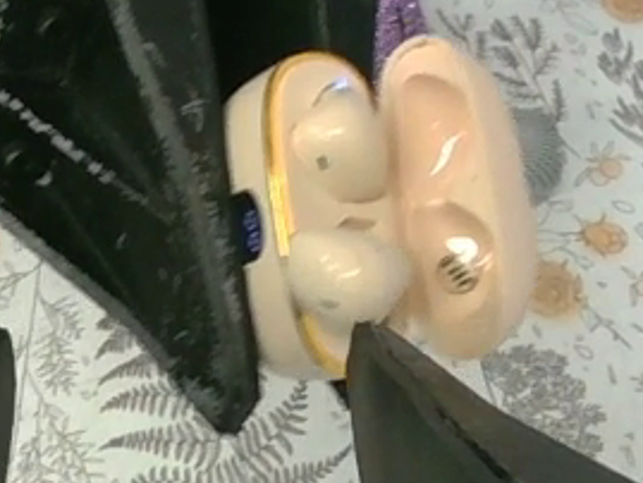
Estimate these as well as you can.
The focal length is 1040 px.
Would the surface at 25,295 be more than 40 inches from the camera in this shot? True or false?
False.

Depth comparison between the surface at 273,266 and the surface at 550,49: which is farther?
surface at 550,49

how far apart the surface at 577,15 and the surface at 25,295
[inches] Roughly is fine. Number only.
13

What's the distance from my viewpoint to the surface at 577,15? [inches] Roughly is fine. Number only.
22

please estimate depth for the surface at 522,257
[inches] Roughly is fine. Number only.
7

